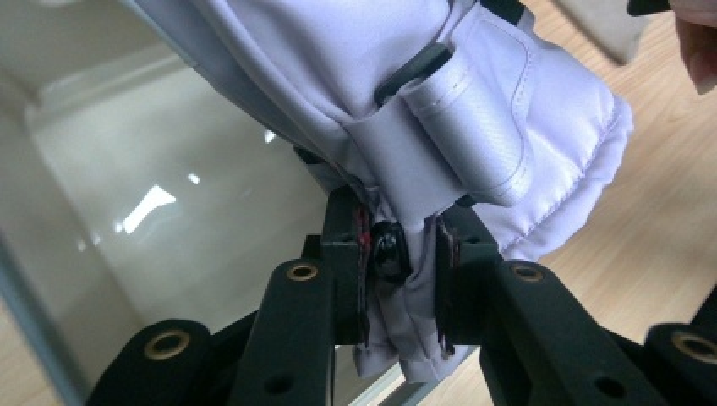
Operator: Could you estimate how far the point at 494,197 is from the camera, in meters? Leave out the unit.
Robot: 0.081
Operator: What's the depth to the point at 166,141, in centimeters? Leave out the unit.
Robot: 23.4
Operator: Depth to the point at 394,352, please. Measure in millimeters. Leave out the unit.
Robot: 97
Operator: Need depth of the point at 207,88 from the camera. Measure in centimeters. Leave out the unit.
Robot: 25.0
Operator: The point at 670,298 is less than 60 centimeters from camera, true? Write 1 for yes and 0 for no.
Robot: 1
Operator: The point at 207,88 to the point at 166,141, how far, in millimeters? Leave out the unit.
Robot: 46
